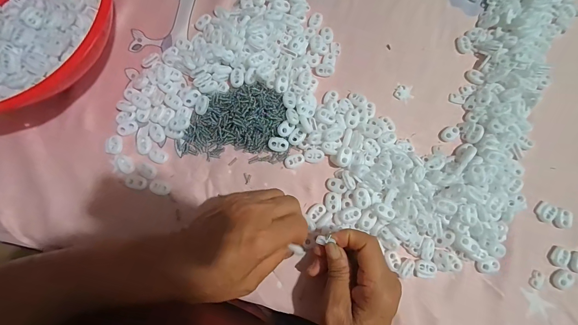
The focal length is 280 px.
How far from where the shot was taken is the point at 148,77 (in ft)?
1.094

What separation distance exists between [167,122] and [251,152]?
101 millimetres

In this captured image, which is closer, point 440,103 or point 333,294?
point 333,294

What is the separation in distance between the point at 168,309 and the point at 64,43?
28.4 cm

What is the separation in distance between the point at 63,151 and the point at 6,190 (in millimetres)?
68

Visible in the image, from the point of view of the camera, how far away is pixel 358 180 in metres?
0.308

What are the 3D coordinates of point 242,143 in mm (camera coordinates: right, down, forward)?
(-52, -22, 322)

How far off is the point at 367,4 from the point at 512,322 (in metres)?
0.397

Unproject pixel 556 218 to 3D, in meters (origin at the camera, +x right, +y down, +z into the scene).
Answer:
(0.292, 0.061, 0.305)

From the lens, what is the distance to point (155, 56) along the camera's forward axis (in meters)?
0.338

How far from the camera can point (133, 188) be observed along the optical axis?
0.313m

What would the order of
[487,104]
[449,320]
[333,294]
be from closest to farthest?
[333,294], [449,320], [487,104]

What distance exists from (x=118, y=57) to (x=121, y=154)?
12.2cm

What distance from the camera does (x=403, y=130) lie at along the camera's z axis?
1.090 ft

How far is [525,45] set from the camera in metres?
0.326

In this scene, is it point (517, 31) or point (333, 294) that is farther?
point (517, 31)

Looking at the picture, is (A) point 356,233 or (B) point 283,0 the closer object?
(A) point 356,233

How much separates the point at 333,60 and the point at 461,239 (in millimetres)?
244

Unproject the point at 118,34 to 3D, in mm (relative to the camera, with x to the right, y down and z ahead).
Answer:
(-207, -155, 349)

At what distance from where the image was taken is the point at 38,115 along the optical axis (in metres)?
0.328

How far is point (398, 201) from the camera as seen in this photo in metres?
0.299

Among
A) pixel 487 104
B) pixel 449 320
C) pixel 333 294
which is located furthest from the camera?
pixel 487 104

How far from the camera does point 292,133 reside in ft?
1.044
